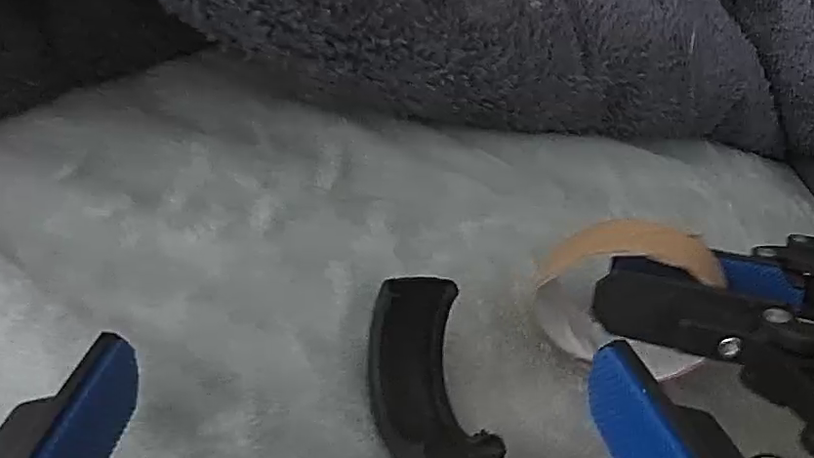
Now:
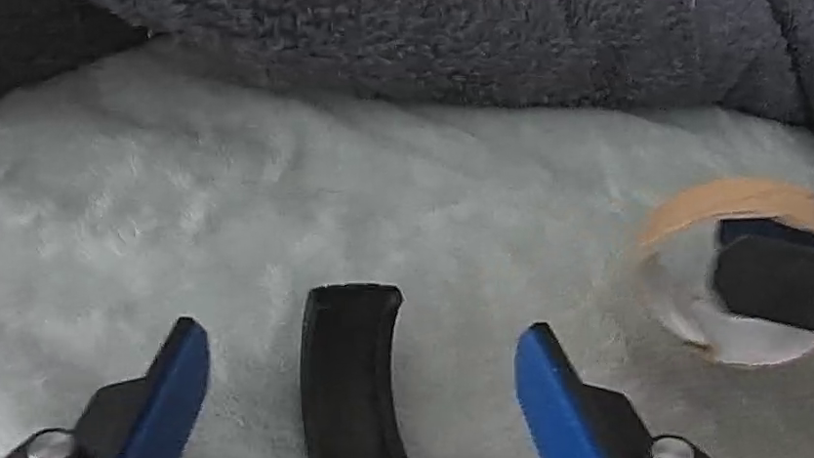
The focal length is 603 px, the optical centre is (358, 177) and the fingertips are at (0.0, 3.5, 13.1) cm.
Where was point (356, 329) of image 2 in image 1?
[416, 316]
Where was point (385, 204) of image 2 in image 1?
[426, 212]
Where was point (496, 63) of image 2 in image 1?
[520, 94]
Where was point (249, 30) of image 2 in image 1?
[319, 53]
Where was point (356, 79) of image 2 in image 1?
[401, 101]
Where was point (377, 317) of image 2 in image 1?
[434, 307]
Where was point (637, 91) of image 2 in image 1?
[638, 123]
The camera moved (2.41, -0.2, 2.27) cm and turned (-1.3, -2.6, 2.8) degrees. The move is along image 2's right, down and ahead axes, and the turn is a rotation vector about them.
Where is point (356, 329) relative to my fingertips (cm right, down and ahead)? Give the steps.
Same point in image 1: (416, 316)
Lens distortion: small
Without the rotation = (416, 316) rotated by (1.3, 2.6, -2.8) degrees = (450, 299)
Shift in x = 450 − 356 = 94 px
Pixels from centre = 450 − 358 = 92 px
Depth = (focal length × move right − pixels from centre × move ahead) ÷ shift = (603 × 2.41 − 92 × 2.27) ÷ 94 = (1453.23 − 208.84) ÷ 94 = 1244.39 ÷ 94 = 13.2 cm
Right of the camera = (x − centre x) × depth ÷ focal length = (356 − 358) × 13.2 ÷ 603 = 0.0 cm
Down from the camera = (y − centre y) × depth ÷ focal length = (329 − 177) × 13.2 ÷ 603 = 3.3 cm
From the fingertips = (right, down, depth) − fingertips = (0.0, 3.3, 13.2) − (0.0, 3.5, 13.1) = (0.0, -0.2, 0.1) cm
Between the fingers? yes
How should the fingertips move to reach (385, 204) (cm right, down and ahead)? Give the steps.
Same point in image 1: (426, 212)
Lens distortion: small
Without the rotation = (426, 212) rotated by (1.3, 2.6, -2.8) degrees = (455, 194)
Shift in x = 455 − 385 = 70 px
Pixels from centre = 455 − 358 = 97 px
Depth = (focal length × move right − pixels from centre × move ahead) ÷ shift = (603 × 2.41 − 97 × 2.27) ÷ 70 = (1453.23 − 220.19) ÷ 70 = 1233.04 ÷ 70 = 17.6 cm
Right of the camera = (x − centre x) × depth ÷ focal length = (385 − 358) × 17.6 ÷ 603 = 0.8 cm
Down from the camera = (y − centre y) × depth ÷ focal length = (204 − 177) × 17.6 ÷ 603 = 0.8 cm
From the fingertips = (right, down, depth) − fingertips = (0.8, 0.8, 17.6) − (0.0, 3.5, 13.1) = (0.8, -2.7, 4.5) cm
Between the fingers? no
